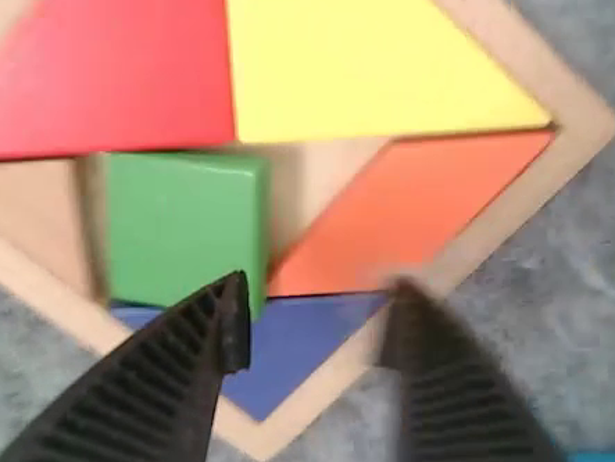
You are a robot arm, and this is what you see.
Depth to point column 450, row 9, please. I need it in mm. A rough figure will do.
130
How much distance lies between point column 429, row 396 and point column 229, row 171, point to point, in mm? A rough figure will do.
64
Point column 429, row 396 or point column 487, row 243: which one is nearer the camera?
point column 429, row 396
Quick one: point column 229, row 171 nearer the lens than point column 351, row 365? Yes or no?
Yes.
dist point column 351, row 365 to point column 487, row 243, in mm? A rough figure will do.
45
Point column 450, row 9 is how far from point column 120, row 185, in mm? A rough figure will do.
81
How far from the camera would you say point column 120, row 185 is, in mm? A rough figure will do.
138
